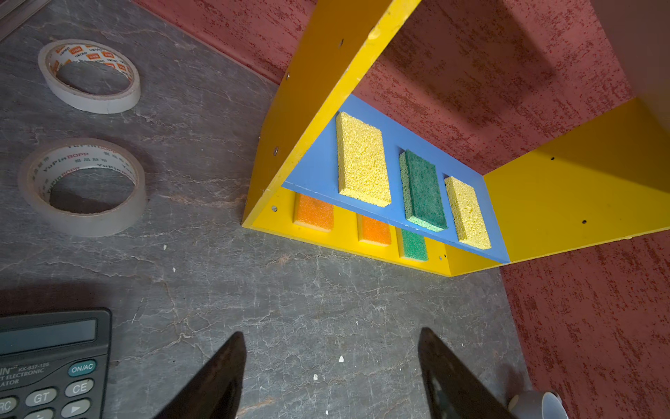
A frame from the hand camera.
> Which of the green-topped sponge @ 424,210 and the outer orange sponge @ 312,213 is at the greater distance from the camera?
The outer orange sponge
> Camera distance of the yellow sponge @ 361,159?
0.317 meters
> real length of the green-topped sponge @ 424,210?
0.120 meters
